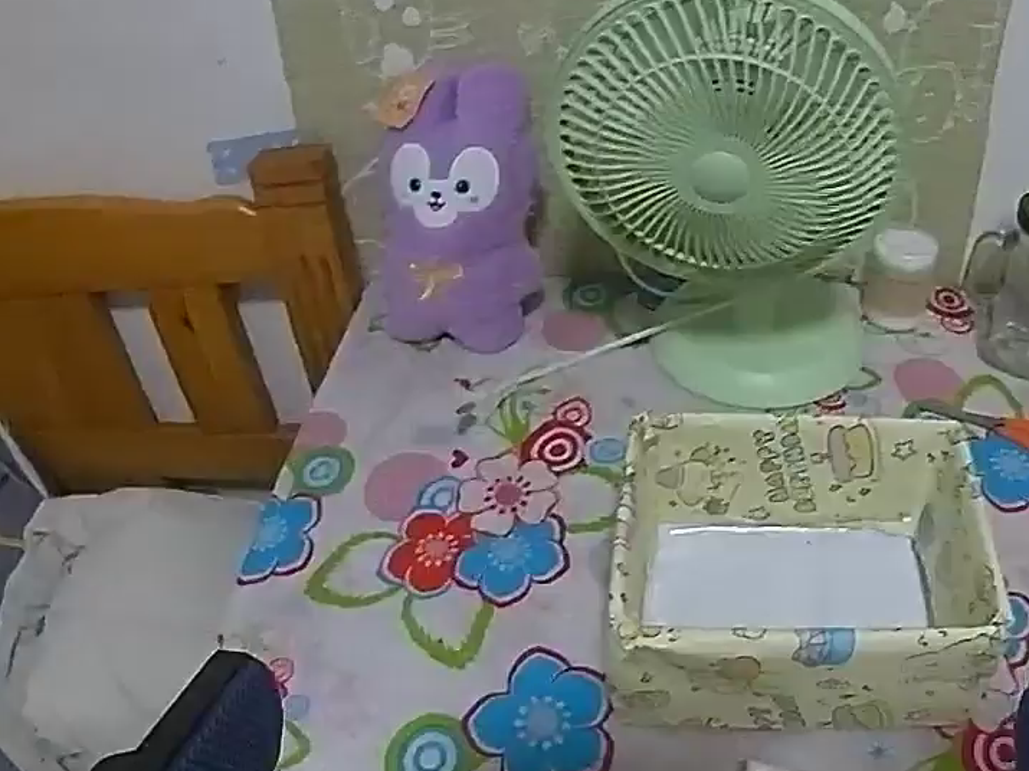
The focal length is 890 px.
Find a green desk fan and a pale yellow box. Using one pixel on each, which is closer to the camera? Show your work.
Green desk fan: pixel (723, 130), depth: about 47.5 cm
Pale yellow box: pixel (691, 468), depth: about 53.1 cm
Depths: 47.5 < 53.1
Closer: green desk fan
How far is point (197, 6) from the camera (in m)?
0.624
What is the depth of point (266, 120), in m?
0.699
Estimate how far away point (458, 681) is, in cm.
49.1
